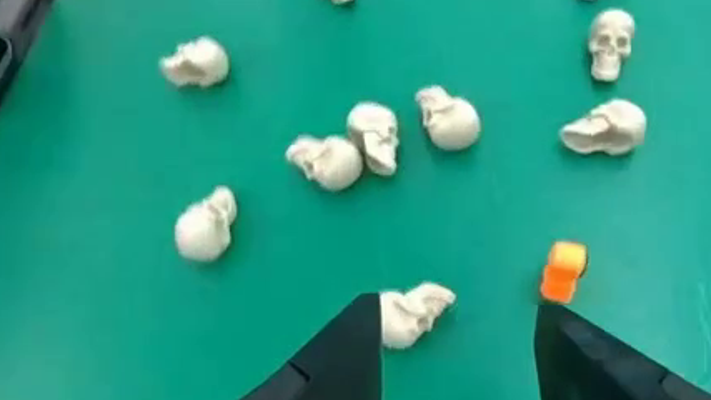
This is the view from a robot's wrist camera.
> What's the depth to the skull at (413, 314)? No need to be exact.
19 cm
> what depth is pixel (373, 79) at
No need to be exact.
27 cm
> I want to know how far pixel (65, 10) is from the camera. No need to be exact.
34 cm
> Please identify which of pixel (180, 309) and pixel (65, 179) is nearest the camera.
Pixel (180, 309)
